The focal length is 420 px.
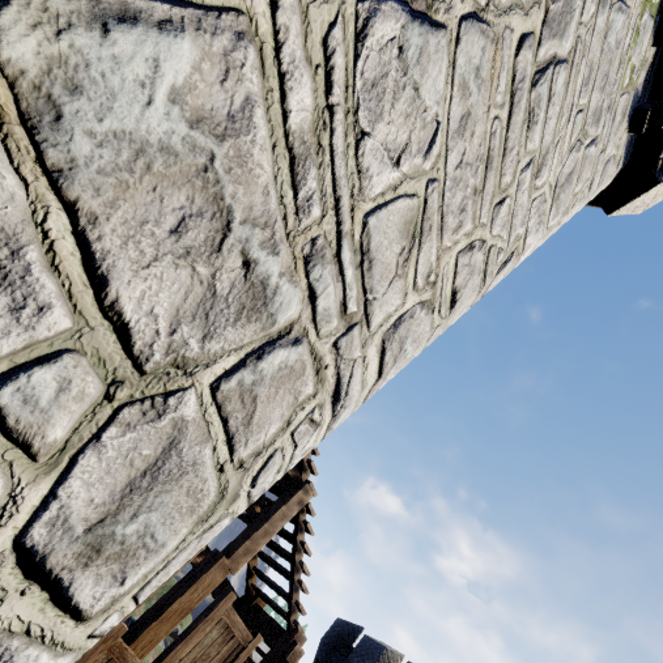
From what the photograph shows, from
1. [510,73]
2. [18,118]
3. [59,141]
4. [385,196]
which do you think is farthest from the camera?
[510,73]

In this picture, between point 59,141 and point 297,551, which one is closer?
point 59,141

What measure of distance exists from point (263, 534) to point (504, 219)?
6.04 meters

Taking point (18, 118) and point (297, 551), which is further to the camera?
point (297, 551)

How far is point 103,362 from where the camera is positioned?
1.40 m

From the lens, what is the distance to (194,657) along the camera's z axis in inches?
211

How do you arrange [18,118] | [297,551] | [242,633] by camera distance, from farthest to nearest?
[297,551]
[242,633]
[18,118]

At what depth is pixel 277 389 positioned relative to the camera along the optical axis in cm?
206

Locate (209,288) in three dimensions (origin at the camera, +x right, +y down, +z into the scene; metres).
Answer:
(-0.45, -0.16, 1.61)

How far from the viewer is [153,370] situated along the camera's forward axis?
1540 millimetres

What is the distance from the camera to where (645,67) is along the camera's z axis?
18.1ft

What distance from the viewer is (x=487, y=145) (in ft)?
9.53

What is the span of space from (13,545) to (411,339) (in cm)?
234

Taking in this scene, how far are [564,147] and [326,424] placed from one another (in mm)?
3690

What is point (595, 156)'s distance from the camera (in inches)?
200

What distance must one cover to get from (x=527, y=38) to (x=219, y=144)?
2.56 metres

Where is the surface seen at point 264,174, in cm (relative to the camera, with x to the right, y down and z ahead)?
(-25, -59, 165)

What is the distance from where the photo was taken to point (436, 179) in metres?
2.55

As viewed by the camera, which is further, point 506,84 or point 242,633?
point 242,633

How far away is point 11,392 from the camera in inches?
48.6

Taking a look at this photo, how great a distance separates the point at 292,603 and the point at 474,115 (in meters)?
8.21

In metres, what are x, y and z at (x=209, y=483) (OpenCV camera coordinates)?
(-0.55, 0.70, 1.91)

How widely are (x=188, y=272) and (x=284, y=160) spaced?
0.58 meters
